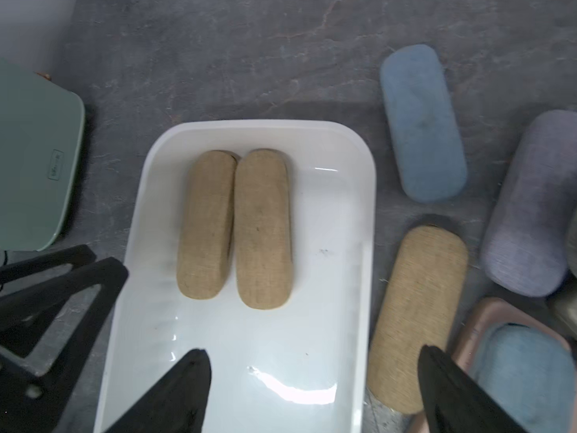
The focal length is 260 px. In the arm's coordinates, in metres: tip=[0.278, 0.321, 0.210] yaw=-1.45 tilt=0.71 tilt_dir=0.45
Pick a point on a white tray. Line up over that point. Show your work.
White tray: pixel (288, 354)
Where the gripper would land: (357, 310)
Offset right in the picture ≈ -0.084 m
Offset up in the picture ≈ -0.056 m
Picture right, in the arm's axes = (cos(yaw), sin(yaw)) = (cos(-1.45), sin(-1.45)) = (0.121, -0.993)
Picture up, in the arm's axes = (-sin(yaw), cos(yaw)) = (0.993, 0.121)
Move = offset right × picture right + offset up × picture up = -0.084 × (0.121, -0.993) + (-0.056) × (0.993, 0.121) = (-0.066, 0.077) m
New position = tip + move = (0.278, 0.321) + (-0.066, 0.077) = (0.212, 0.398) m
Distance to move = √((-0.066)² + 0.077²) = 0.101 m
Lined up before the move (within 0.02 m)? 0.101 ≥ 0.02, so no
